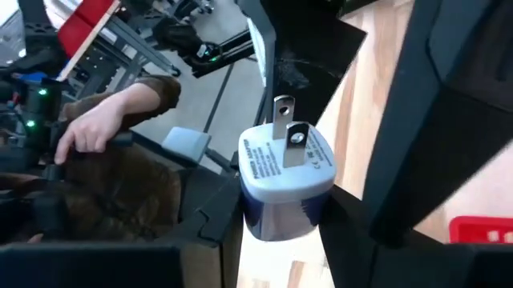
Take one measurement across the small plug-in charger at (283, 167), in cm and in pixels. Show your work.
Actual size ≈ 2.8 cm
Edge pixels: (240, 173), (333, 161)
Size in pixels = √((333 − 240)² + (173 − 161)²) = 94 px
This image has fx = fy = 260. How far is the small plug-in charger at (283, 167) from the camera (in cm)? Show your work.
Depth = focal length × actual size / size in pixels = 260 × 2.8 / 94 = 7.7 cm
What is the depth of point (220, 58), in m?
0.602
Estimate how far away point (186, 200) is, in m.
0.784
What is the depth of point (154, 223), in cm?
70.1
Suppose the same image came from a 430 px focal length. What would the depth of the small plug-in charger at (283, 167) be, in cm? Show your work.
Depth = focal length × actual size / size in pixels = 430 × 2.8 / 94 = 12.8 cm
